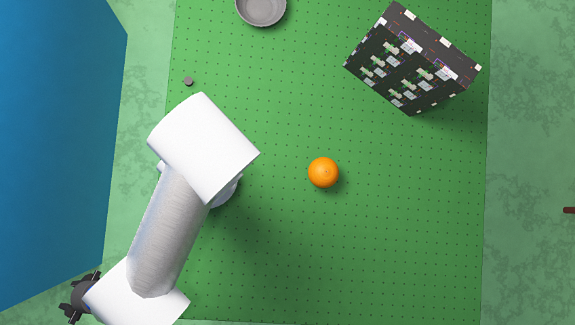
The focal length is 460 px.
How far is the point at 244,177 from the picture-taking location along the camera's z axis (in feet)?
3.38

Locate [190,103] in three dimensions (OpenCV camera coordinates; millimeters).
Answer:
(-126, -78, 605)

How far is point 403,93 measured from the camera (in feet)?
3.26

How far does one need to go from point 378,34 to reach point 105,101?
1083 millimetres

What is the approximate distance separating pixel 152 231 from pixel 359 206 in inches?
21.40

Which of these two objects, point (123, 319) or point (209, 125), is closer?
point (209, 125)

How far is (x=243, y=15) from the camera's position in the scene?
104.0 centimetres

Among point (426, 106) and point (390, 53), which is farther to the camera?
point (426, 106)

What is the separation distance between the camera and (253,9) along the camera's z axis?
1.06 metres

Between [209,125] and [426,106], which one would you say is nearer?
[209,125]

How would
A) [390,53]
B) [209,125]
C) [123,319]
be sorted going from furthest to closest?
1. [390,53]
2. [123,319]
3. [209,125]

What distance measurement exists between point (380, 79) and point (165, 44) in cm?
110.0

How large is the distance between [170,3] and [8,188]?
112.2 cm

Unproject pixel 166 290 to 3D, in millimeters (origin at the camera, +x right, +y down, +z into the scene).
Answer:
(-176, 187, 675)

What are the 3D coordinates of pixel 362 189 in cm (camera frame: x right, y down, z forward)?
(17.1, 6.3, 105.9)

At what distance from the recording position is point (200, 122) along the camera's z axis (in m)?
0.60

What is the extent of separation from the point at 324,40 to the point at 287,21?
0.10m

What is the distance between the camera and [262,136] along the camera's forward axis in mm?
1042

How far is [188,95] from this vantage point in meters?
1.03

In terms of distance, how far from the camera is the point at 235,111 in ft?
3.41

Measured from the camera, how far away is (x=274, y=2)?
1064 mm

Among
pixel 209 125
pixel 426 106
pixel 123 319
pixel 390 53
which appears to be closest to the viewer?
pixel 209 125

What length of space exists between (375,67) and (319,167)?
0.794ft
